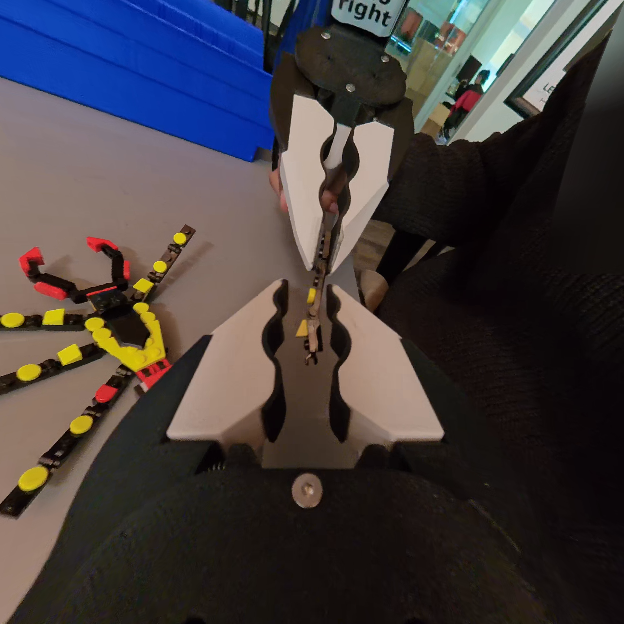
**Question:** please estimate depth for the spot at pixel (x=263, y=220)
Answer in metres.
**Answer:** around 0.300 meters

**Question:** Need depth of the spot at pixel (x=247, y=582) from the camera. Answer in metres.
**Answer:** around 0.040 meters

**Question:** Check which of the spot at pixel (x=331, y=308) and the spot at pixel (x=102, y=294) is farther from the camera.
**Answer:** the spot at pixel (x=102, y=294)

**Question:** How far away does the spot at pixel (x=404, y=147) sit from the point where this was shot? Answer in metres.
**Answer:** around 0.160 meters

